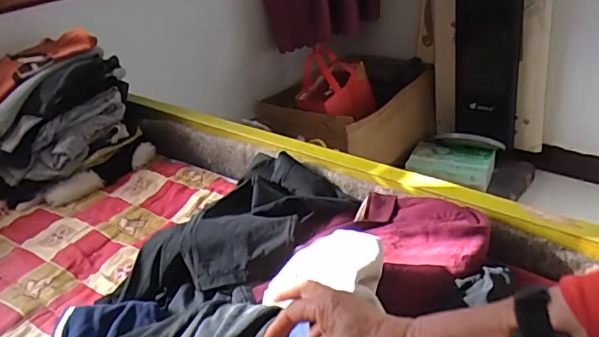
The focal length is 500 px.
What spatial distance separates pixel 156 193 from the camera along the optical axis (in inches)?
41.83

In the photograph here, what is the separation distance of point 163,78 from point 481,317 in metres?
1.51

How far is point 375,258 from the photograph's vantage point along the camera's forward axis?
60.8cm

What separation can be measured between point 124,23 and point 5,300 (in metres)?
0.96

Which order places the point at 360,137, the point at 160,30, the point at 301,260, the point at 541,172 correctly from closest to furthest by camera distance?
the point at 301,260 < the point at 160,30 < the point at 360,137 < the point at 541,172

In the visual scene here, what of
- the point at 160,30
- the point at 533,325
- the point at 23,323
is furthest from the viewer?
the point at 160,30

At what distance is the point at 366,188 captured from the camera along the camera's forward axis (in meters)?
0.88

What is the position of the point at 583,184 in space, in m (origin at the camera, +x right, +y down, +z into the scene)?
(1.079, 0.062, 1.882)

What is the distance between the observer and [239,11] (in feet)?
5.23

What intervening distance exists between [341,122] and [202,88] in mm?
497

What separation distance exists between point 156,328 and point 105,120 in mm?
617

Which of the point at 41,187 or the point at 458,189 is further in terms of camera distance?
the point at 41,187

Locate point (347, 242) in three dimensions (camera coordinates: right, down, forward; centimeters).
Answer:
(5.9, 9.2, 62.3)

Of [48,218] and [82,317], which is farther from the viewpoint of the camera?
[48,218]

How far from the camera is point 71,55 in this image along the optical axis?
1148 mm

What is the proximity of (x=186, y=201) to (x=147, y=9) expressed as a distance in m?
0.75

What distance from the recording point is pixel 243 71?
5.747ft

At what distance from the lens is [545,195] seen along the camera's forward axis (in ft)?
6.26

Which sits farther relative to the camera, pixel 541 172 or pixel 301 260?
pixel 541 172

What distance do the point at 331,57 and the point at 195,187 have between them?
81.8 centimetres

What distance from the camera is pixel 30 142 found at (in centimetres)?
106.9

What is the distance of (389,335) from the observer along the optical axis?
1.237ft

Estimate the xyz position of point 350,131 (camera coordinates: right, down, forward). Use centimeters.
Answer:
(17.5, -12.5, 168.9)
